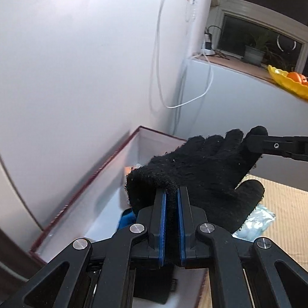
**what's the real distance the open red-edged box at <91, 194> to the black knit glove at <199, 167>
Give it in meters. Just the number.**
0.179

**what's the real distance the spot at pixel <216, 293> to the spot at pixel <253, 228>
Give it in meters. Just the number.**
0.316

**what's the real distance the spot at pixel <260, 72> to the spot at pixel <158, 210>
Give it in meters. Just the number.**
0.866

